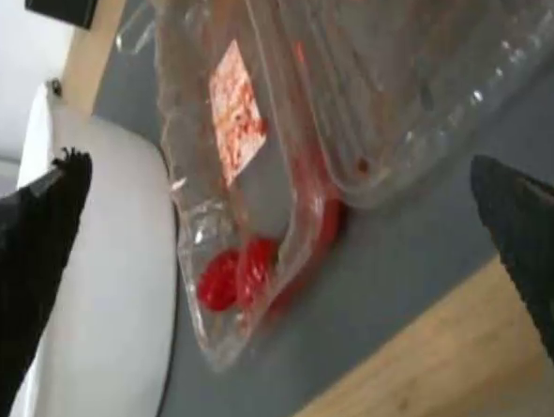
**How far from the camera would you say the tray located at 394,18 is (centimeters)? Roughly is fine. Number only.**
19

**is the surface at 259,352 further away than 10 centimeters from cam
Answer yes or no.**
Yes

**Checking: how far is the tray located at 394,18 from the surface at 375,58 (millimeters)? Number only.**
14

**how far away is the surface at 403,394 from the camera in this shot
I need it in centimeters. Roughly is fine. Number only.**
17

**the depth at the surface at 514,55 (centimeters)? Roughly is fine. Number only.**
15

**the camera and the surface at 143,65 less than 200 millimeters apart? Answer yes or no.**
No

